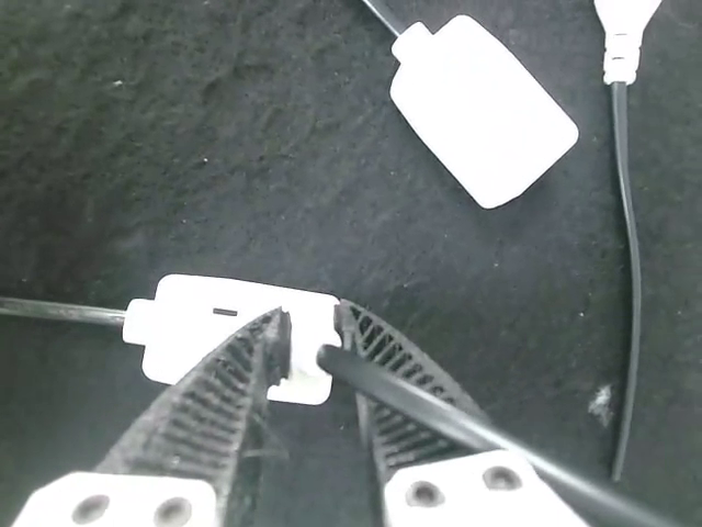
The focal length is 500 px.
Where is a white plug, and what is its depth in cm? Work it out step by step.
Position in the image: (462, 90)
Edges: (407, 28), (538, 177)
Size in the image = sqrt((538 - 407)^2 + (177 - 28)^2) = 198 px
Real size: about 5.8 cm
Depth = focal length * real size / size in the image = 500 * 5.8 / 198 = 14.6 cm
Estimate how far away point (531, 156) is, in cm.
13.9
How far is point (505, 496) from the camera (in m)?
0.073
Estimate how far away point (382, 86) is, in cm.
15.3
